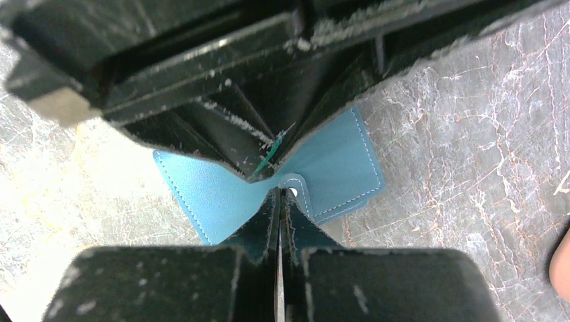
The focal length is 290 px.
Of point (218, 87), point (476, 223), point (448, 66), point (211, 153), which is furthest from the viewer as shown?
point (476, 223)

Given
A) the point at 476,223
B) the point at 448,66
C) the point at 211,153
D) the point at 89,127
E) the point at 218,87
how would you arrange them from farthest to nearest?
the point at 476,223 > the point at 448,66 > the point at 89,127 > the point at 211,153 > the point at 218,87

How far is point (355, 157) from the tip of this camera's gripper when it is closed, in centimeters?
4.5

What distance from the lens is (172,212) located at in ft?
0.552

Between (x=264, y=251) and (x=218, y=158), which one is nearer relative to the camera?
(x=264, y=251)

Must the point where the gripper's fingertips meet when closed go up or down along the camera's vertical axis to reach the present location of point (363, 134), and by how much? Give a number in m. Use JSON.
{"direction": "up", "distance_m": 0.031}

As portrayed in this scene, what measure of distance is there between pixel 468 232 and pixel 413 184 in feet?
0.211

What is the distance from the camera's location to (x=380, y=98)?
0.168m

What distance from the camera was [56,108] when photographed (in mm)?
45

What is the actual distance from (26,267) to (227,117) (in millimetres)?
172

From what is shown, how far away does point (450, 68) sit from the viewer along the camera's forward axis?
17.0 cm

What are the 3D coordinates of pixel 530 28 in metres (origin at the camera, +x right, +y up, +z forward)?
(0.147, 0.080, 0.171)

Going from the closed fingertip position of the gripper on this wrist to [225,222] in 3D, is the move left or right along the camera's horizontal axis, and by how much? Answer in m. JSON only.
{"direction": "left", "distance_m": 0.031}

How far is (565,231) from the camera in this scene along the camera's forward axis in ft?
0.734

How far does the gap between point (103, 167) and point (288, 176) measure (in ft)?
0.326

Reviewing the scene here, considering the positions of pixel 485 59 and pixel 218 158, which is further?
pixel 485 59

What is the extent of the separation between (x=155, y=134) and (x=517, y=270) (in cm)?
28.1

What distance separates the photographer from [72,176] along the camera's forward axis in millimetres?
153

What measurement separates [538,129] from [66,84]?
25.2cm

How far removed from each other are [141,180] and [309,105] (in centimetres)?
11.5

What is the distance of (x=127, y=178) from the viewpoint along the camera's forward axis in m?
0.158

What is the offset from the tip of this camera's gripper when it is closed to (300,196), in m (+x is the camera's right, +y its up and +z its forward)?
(0.010, -0.002, 0.006)

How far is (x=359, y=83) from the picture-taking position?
0.237 ft

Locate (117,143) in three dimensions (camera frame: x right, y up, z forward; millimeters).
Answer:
(-87, 10, 153)

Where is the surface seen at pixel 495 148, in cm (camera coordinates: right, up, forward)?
(14.1, 0.9, 19.1)

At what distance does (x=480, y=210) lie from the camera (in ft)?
0.670

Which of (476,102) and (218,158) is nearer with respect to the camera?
(218,158)
